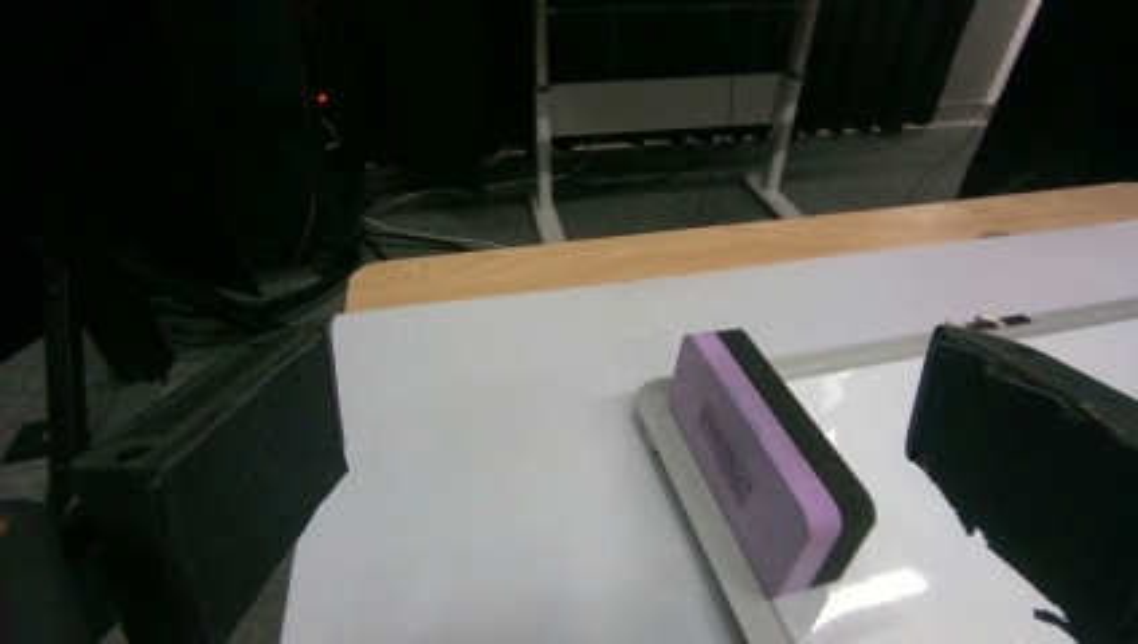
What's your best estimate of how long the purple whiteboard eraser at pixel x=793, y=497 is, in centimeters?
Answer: 10.7
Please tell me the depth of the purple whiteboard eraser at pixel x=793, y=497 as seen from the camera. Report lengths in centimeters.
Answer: 19.8
